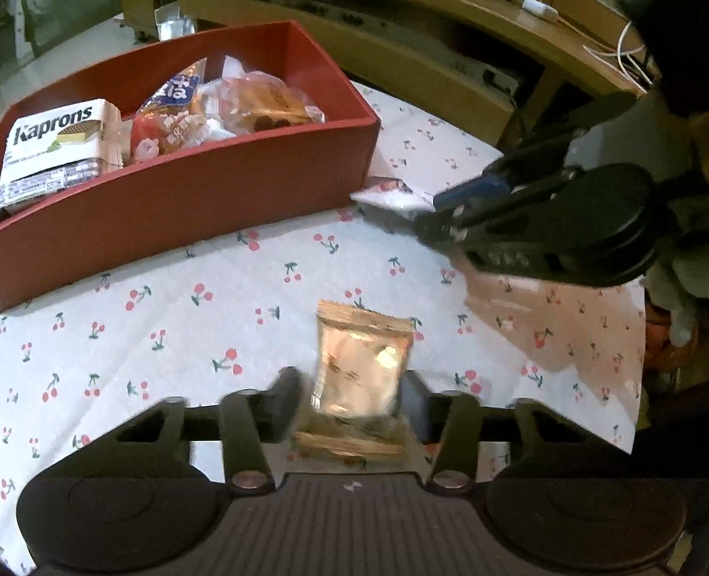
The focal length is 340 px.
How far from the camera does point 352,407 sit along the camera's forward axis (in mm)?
143

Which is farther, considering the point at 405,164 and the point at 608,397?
the point at 405,164

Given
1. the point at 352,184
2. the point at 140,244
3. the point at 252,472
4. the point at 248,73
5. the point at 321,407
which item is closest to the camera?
the point at 252,472

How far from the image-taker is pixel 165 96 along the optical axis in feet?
0.66

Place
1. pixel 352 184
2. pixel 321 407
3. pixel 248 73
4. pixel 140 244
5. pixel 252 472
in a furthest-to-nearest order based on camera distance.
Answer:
pixel 248 73 > pixel 352 184 > pixel 140 244 > pixel 321 407 > pixel 252 472

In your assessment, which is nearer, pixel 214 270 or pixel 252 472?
pixel 252 472

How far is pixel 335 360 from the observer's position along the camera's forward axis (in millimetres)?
150

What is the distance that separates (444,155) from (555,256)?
20.2cm

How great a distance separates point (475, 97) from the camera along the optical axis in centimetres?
27.2

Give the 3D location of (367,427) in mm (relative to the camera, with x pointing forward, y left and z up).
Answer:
(141, -6, -61)

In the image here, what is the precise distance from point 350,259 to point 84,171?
159 mm

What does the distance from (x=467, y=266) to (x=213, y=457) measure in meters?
0.19

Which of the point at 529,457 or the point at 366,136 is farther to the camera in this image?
the point at 366,136

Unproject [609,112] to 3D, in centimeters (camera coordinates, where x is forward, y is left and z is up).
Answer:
(11.3, -12.2, 8.6)

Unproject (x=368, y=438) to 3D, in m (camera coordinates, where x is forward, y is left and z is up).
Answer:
(0.139, -0.006, -0.066)

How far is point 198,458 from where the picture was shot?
0.446 feet

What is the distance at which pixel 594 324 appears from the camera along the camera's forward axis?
0.697ft

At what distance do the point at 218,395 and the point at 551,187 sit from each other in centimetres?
17.3

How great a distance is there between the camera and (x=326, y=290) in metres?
0.19

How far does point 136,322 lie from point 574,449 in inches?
7.90

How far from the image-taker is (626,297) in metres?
0.23

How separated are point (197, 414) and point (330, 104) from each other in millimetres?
205

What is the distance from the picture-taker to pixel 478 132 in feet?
0.96
